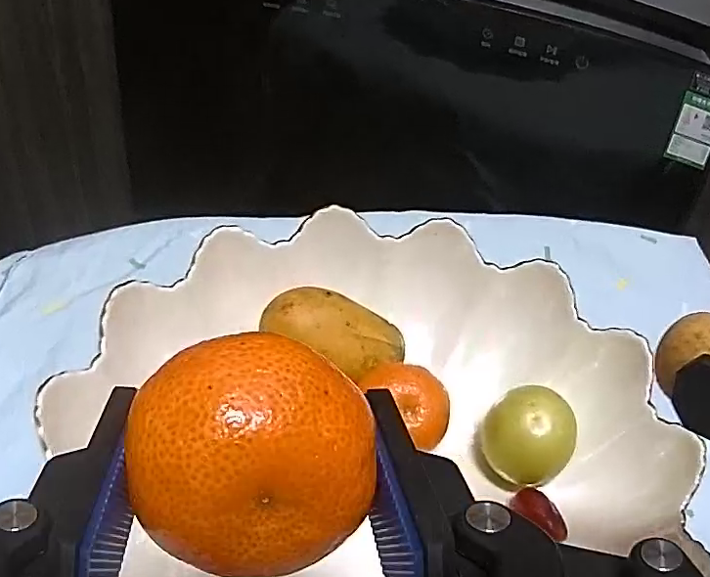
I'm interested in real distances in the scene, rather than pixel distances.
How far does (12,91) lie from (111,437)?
0.506 meters

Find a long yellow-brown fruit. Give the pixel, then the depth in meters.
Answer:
(332, 335), 0.285 meters

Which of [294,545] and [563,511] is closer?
[294,545]

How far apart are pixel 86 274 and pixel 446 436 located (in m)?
0.234

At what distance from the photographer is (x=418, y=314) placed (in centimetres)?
32.7

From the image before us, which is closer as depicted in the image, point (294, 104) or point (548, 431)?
point (548, 431)

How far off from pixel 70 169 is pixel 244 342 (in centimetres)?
59.5

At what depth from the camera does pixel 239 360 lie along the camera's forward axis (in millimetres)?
95

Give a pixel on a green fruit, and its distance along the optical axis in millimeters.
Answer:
[529, 433], 260 millimeters

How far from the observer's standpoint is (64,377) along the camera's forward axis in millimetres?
219

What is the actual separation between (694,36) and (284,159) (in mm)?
405

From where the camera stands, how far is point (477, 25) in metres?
0.448

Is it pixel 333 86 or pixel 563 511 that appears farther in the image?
pixel 333 86

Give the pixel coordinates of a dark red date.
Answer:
[539,513]

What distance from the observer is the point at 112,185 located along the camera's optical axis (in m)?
0.655

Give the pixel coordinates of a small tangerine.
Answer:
[410,404]

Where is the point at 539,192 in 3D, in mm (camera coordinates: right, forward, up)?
(174, 538, 86)

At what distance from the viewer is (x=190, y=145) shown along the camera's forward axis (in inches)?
23.67

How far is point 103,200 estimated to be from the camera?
26.31 inches

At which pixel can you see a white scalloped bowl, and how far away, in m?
(630, 360), 0.276 m

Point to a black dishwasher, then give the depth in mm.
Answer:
[415,76], 494 mm

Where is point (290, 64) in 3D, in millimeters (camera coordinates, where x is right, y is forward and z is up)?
(-54, 513, 202)

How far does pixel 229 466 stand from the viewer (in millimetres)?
83
